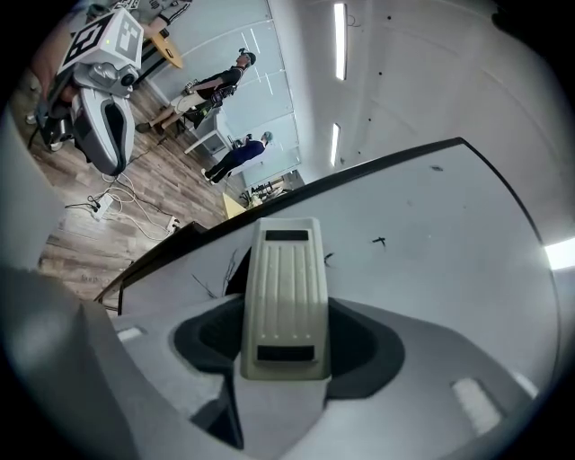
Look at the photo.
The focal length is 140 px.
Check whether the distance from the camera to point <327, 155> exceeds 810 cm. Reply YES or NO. NO
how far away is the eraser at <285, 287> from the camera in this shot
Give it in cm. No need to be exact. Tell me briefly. 8 cm from the camera.
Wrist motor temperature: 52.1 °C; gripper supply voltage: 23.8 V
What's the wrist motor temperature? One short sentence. The wrist motor temperature is 52.1 °C.
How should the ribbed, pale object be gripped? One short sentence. Grip it firmly by its two long sides, keeping it level.
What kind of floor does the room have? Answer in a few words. Wood-look plank flooring
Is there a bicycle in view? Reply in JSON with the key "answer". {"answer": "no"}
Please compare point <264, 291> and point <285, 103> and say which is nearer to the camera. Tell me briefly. Point <264, 291> is nearer.
